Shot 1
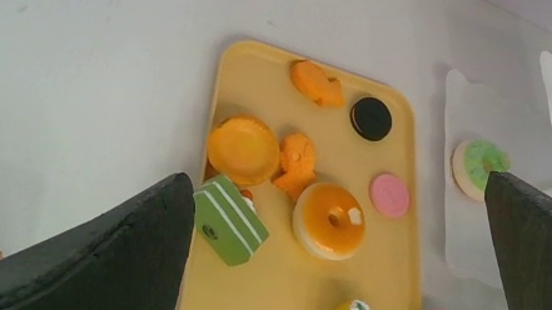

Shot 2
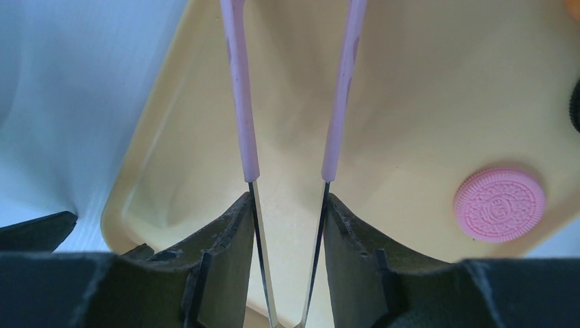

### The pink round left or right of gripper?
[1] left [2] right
2

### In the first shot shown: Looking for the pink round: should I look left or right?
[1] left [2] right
2

